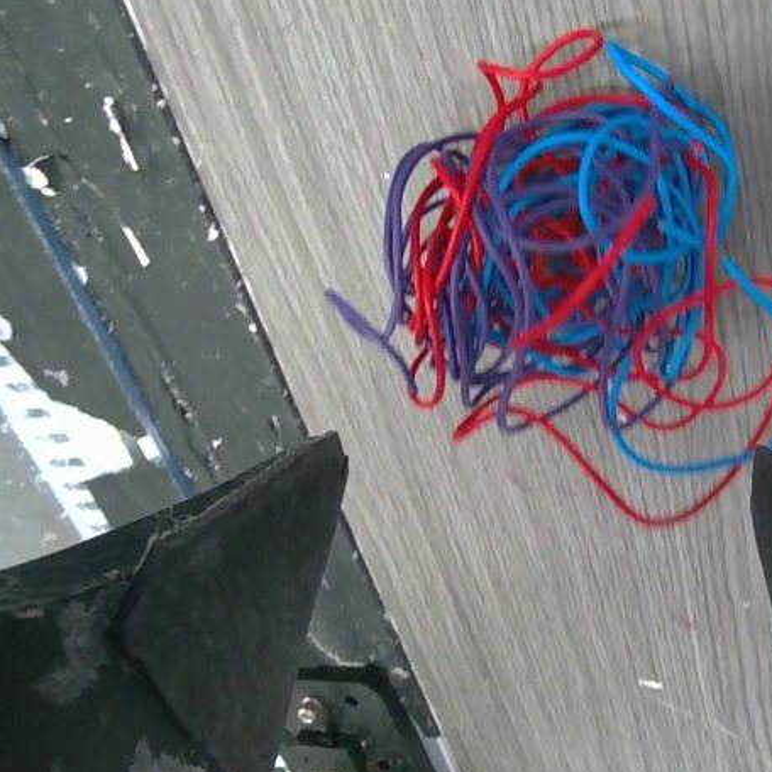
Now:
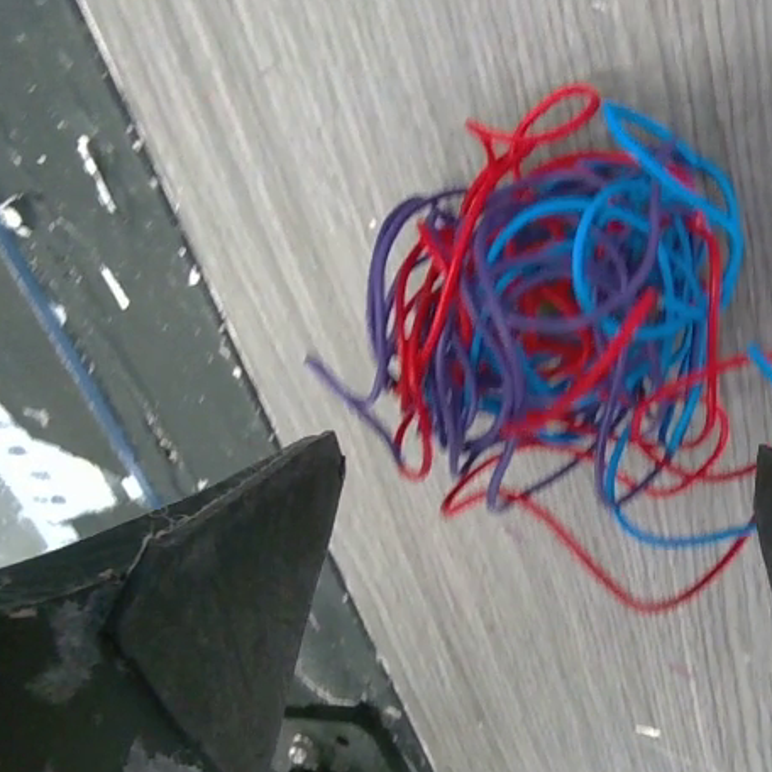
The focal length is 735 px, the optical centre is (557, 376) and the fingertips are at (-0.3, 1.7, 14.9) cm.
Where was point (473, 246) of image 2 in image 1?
[484, 178]
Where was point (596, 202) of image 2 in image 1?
[599, 135]
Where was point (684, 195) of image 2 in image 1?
[682, 123]
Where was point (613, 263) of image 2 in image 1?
[616, 191]
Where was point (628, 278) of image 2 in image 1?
[630, 204]
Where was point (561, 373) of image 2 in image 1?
[567, 305]
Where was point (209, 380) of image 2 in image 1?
[225, 335]
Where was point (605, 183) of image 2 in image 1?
[607, 120]
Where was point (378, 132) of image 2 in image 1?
[392, 86]
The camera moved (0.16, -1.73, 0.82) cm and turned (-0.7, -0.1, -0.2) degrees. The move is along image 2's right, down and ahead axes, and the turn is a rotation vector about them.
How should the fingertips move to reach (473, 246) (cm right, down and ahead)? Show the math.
In image 1: (484, 178)
Lens distortion: small
With the camera's turn undone = (484, 178) rotated by (0.7, 0.1, 0.2) degrees = (486, 168)
Disparity in y = 168 - 246 = -78 px
Pixels from centre = 168 - 376 = -208 px
Depth = (focal length * move down - pixels from centre * move ahead) / disparity = (735 * (-1.73) - (-208) * 0.82) / (-78) = (-1271.55 - (-170.56)) / (-78) = -1100.99 / (-78) = 14.1 cm
Right of the camera = (x - centre x) * depth / focal length = (473 - 557) * 14.1 / 735 = -1.6 cm
Down from the camera = (y - centre y) * depth / focal length = (246 - 376) * 14.1 / 735 = -2.5 cm
Offset = (right, down, depth) - fingertips = (-1.6, -2.5, 14.1) - (-0.3, 1.7, 14.9) = (-1.3, -4.2, -0.8) cm
Would the fingertips close on that exact spot? no
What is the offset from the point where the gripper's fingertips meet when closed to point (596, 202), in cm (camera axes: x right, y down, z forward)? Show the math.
In image 1: (599, 135)
Lens distortion: small
With the camera's turn undone = (599, 135) rotated by (0.7, 0.1, 0.2) degrees = (601, 125)
Disparity in y = 125 - 202 = -77 px
Pixels from centre = 125 - 376 = -251 px
Depth = (focal length * move down - pixels from centre * move ahead) / disparity = (735 * (-1.73) - (-251) * 0.82) / (-77) = (-1271.55 - (-205.82)) / (-77) = -1065.73 / (-77) = 13.8 cm
Right of the camera = (x - centre x) * depth / focal length = (596 - 557) * 13.8 / 735 = 0.7 cm
Down from the camera = (y - centre y) * depth / focal length = (202 - 376) * 13.8 / 735 = -3.3 cm
Offset = (right, down, depth) - fingertips = (0.7, -3.3, 13.8) - (-0.3, 1.7, 14.9) = (1.0, -5.0, -1.1) cm
Would the fingertips close on that exact spot? no
